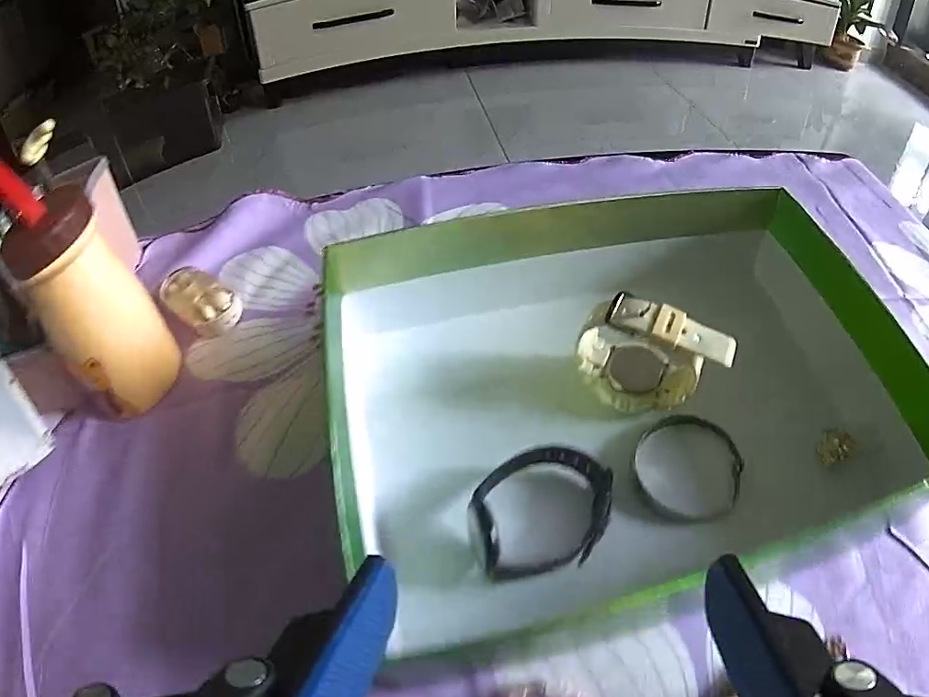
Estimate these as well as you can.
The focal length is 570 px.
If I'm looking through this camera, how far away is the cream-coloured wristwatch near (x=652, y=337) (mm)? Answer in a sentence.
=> The cream-coloured wristwatch near (x=652, y=337) lies at roughly 256 millimetres from the camera.
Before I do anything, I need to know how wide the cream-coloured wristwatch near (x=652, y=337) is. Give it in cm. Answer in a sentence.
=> The span of the cream-coloured wristwatch near (x=652, y=337) from edge to edge is 6 centimetres.
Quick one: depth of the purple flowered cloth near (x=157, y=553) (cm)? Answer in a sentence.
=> The distance between the lens and the purple flowered cloth near (x=157, y=553) is 24 centimetres.
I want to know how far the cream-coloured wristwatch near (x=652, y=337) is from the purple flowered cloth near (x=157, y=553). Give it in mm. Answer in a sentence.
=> Taking depth into account, the cream-coloured wristwatch near (x=652, y=337) and the purple flowered cloth near (x=157, y=553) are 275 millimetres apart.
